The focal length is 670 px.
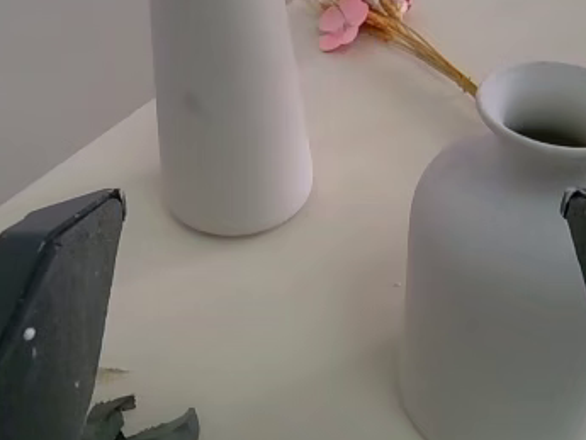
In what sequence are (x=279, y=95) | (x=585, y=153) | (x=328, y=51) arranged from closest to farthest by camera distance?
(x=585, y=153) → (x=279, y=95) → (x=328, y=51)

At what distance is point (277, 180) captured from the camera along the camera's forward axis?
338mm

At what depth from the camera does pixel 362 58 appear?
0.486m

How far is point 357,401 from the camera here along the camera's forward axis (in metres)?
0.280

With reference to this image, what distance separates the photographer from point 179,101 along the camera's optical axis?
30.8cm

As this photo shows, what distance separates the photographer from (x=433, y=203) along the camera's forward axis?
0.697ft

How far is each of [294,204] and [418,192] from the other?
5.46 inches

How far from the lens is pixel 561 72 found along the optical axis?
0.692ft

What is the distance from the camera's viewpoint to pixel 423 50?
0.472 m

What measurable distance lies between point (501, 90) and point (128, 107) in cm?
30.8

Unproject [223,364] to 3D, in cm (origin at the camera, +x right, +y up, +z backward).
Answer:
(-3.0, -6.2, -29.6)

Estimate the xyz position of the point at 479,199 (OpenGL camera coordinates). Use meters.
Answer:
(0.055, 0.006, -0.200)

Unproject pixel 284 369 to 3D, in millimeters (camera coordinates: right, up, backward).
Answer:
(-4, -64, -293)

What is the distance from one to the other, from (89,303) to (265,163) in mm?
244

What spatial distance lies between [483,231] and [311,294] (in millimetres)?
136

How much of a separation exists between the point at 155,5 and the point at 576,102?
0.586 ft

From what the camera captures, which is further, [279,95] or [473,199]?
[279,95]

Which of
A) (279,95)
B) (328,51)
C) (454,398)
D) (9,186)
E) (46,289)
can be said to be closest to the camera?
(46,289)

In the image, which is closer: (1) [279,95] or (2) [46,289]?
(2) [46,289]

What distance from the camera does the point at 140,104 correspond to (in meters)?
0.458

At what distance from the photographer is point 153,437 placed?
269 mm

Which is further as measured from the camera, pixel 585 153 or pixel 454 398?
pixel 454 398

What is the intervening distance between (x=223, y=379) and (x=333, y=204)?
12.2 centimetres
